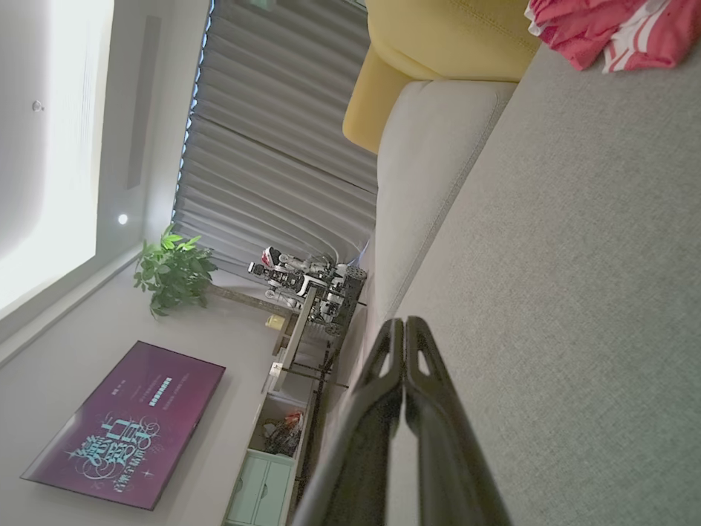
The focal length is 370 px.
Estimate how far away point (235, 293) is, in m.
3.639
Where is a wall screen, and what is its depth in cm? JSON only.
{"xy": [125, 424], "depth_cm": 232.9}
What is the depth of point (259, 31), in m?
3.175
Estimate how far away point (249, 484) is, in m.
2.099
